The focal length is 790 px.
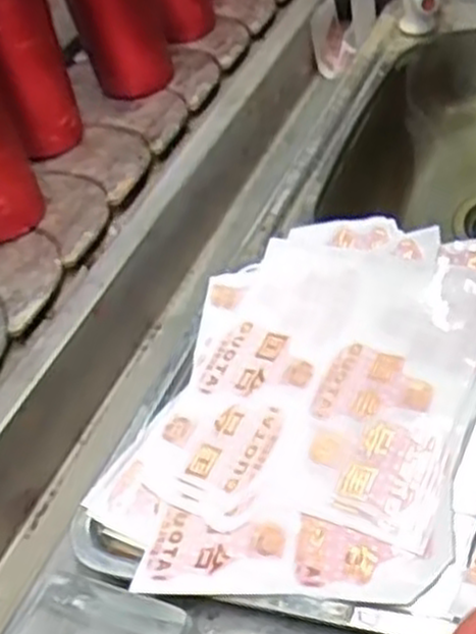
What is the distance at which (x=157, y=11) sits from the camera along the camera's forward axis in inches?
32.93

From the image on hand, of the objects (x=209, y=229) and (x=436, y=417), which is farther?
(x=209, y=229)

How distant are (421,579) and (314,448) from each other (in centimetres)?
11.5

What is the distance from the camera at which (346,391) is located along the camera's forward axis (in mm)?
507

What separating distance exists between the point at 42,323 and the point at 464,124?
473 millimetres

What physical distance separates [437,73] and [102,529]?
26.76 inches

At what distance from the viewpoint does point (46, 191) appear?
737mm

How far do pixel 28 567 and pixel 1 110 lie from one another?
14.26 inches

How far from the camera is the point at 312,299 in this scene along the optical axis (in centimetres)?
57.6

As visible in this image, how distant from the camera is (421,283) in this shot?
56.0 cm

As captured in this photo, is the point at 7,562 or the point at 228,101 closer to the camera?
the point at 7,562

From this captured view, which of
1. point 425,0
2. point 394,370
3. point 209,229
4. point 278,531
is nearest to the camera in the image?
point 278,531

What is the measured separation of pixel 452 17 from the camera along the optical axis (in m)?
0.886

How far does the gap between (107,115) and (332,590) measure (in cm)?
54.9

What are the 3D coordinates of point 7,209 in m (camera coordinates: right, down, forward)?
(-0.170, -0.074, 0.668)

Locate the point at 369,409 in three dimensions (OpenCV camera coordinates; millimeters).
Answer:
(83, 58, 493)

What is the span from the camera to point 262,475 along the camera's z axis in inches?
18.55

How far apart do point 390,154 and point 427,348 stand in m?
0.471

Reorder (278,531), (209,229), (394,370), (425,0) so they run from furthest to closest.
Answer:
(425,0) → (209,229) → (394,370) → (278,531)

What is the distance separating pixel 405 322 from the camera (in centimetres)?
54.7

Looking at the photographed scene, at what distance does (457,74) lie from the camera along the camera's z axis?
921 mm

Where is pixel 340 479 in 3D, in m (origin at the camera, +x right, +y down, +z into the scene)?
(0.060, 0.096, 0.455)

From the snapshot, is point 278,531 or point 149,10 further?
point 149,10
